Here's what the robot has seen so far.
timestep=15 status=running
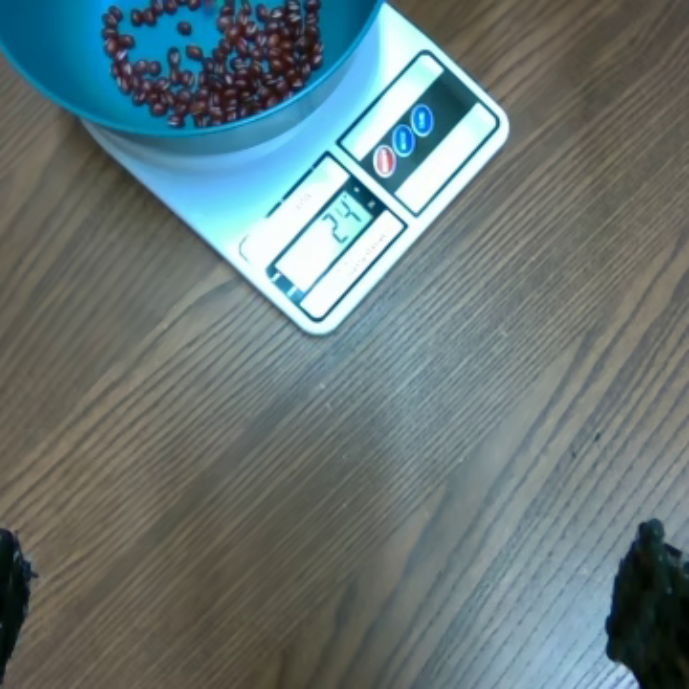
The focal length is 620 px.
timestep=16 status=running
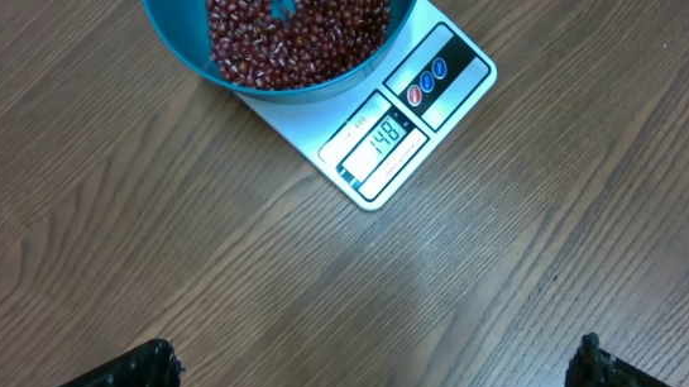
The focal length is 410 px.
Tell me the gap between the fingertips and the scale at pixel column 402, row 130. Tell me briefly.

Estimated at 24.0 cm.

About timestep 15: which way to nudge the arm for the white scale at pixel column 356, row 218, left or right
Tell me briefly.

Right, I think.

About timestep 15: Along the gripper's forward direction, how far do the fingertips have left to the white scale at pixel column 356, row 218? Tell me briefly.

About 23.8 cm along the axis.

